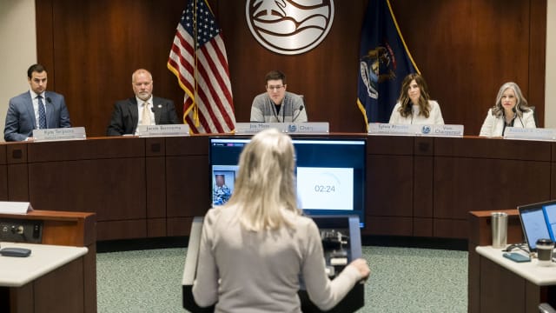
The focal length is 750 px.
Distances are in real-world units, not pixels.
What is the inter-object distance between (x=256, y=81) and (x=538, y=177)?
3689 millimetres

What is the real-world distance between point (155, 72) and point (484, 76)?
3.77 meters

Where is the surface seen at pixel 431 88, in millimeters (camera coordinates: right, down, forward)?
(1779, -791, 8695)

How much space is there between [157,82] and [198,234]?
577 cm

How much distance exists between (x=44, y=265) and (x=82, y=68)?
5.32 metres

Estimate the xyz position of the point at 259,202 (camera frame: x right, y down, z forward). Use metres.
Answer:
(-0.06, 0.15, 2.41)

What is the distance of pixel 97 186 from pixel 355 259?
3.81m

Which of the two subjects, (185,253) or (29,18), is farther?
(29,18)

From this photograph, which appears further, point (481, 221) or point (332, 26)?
point (332, 26)

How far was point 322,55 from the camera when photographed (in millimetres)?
8719

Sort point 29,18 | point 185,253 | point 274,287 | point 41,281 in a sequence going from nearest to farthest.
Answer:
point 274,287
point 41,281
point 185,253
point 29,18

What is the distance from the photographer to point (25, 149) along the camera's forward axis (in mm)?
6043

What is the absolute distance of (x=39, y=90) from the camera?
709 cm

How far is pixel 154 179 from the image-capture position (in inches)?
255

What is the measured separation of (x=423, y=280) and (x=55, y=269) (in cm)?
298

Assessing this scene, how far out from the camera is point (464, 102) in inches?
340

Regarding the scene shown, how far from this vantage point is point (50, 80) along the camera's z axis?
8.37m

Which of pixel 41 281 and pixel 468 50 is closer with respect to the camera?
pixel 41 281

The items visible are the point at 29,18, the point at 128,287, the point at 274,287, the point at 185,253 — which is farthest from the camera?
the point at 29,18

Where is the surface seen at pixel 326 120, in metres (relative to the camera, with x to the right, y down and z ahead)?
(0.57, -0.42, 8.80)

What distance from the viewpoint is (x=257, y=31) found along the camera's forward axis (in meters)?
8.68

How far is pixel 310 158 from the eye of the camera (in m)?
5.52

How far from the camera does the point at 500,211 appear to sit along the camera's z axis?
413 centimetres
